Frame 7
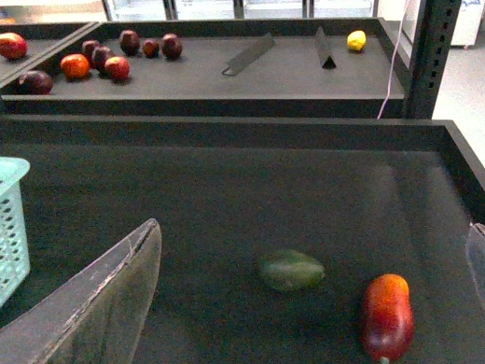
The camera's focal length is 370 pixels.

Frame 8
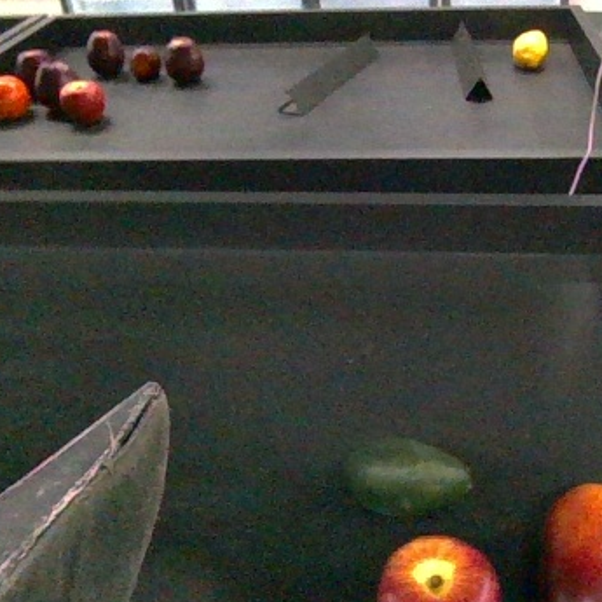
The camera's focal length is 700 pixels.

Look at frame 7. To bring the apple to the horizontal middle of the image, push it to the right.
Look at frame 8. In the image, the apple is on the right.
